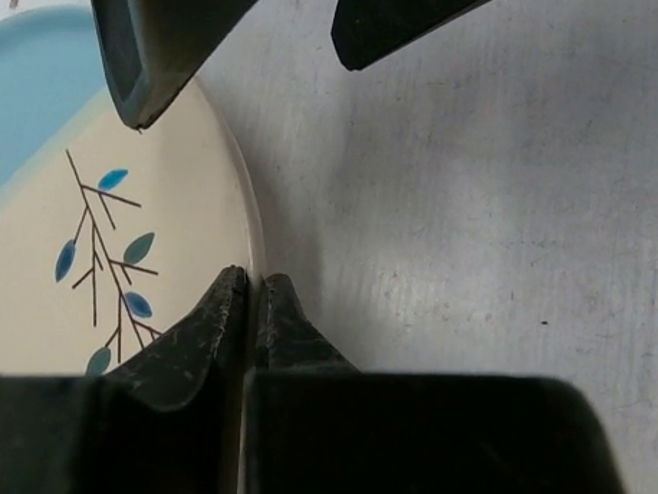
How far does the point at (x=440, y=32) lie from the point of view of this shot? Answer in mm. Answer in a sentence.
The distance between the lens and the point at (x=440, y=32) is 190 millimetres.
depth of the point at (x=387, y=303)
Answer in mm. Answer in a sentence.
Seen from the camera, the point at (x=387, y=303) lies at a depth of 183 millimetres.
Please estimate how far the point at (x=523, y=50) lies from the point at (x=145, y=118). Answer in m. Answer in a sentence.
The point at (x=145, y=118) lies at a distance from the point at (x=523, y=50) of about 0.13 metres.
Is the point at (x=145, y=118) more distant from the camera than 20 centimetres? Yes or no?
No
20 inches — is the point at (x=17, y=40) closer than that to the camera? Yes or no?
Yes
